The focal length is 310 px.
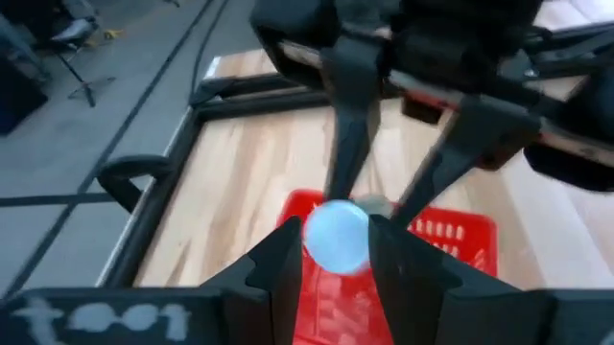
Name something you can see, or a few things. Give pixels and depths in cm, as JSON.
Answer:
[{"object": "white-capped pill bottle", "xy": [337, 236], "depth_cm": 10.0}]

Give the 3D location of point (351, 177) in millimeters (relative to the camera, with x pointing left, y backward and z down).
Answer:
(-17, -128, 1)

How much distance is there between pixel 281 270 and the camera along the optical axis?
7.0 centimetres

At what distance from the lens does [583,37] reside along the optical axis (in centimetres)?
35.9

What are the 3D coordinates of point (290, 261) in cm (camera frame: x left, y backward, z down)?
(0.5, -7.9, 2.2)

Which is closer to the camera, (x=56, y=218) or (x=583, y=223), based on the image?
(x=583, y=223)

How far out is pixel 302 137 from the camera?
383 millimetres

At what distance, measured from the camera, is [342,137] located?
0.128 m

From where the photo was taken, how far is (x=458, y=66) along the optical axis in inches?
4.76

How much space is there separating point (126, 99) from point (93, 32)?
5.572 feet

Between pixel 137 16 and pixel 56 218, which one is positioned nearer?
pixel 56 218

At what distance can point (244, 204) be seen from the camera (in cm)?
33.5

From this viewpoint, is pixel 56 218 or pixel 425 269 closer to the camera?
pixel 425 269

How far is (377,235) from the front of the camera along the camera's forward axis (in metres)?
0.092

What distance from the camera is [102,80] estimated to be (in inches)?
100.14

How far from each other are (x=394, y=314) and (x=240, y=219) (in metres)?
0.259

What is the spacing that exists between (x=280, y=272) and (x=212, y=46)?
2766 mm
